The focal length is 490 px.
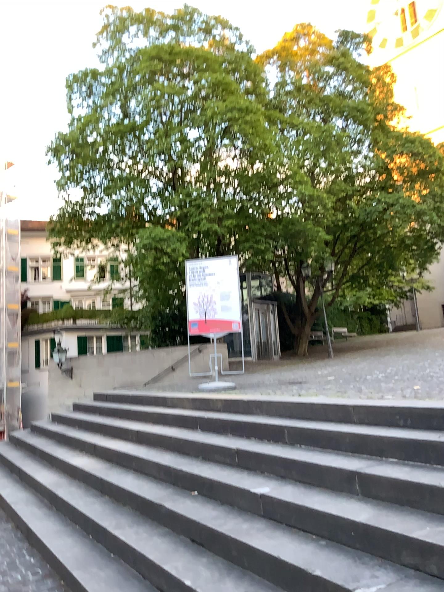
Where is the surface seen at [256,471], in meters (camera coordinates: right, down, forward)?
(0.26, 1.34, 3.62)

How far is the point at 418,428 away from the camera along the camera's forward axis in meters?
3.25

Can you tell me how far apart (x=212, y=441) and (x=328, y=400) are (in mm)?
1085

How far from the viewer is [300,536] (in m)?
2.65

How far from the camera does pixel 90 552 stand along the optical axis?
350cm

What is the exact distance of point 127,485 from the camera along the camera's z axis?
13.6ft

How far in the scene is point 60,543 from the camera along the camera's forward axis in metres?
3.73

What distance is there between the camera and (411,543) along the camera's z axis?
2199mm

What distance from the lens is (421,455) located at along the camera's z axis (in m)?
2.87

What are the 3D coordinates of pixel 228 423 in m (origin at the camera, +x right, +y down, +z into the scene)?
(0.08, 1.27, 4.68)

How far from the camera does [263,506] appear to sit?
10.0 feet

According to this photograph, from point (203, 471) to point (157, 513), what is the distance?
0.45 m

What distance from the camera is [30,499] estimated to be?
15.8 ft

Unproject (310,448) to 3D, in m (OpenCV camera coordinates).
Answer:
(0.63, 1.13, 3.48)
